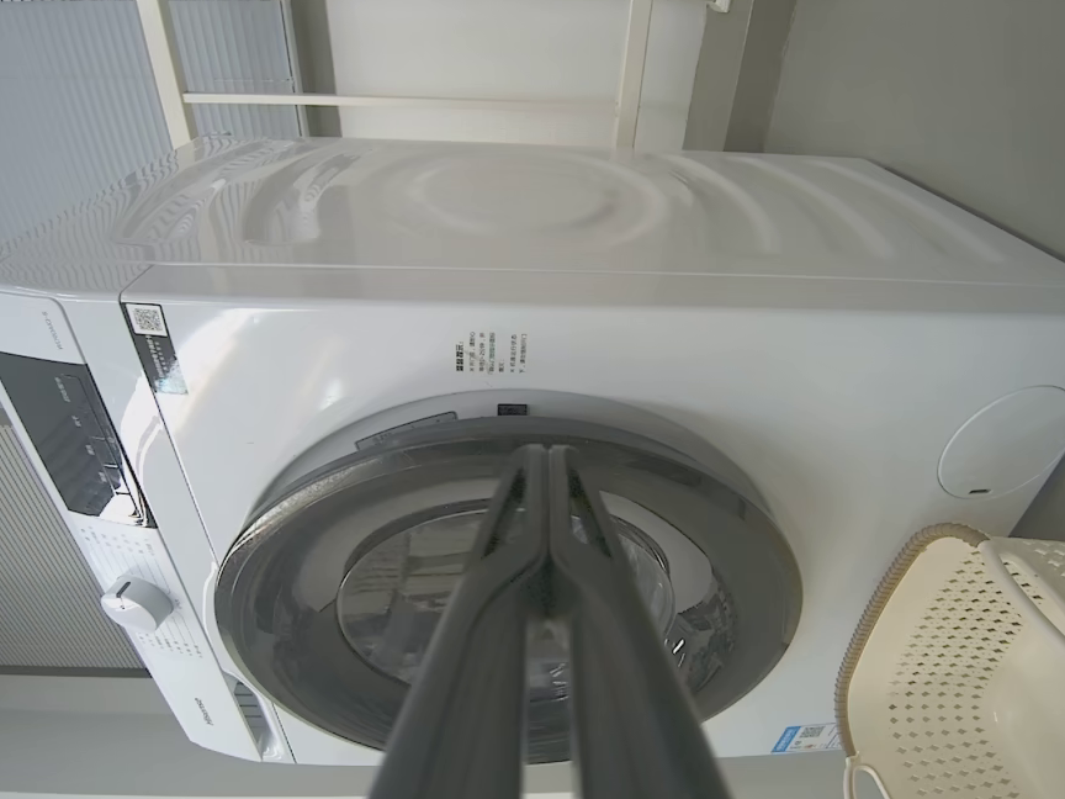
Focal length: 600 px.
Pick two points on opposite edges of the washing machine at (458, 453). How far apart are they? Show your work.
Real size ≈ 74.7 cm
Endpoints: (28, 449), (1057, 459)
Apparent size = √((1057 - 28)² + (459 - 449)²) = 1029 px
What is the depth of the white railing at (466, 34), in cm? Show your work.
Real size ≈ 77.1 cm
Endpoints: (144, 34), (648, 34)
Apparent size = 648 - 144 = 504 px
Depth = focal length · real size / apparent size = 600 · 77.1 / 504 = 91.8 cm
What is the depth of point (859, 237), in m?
0.463
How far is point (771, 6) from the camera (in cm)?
84.3
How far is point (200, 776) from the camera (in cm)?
167.2
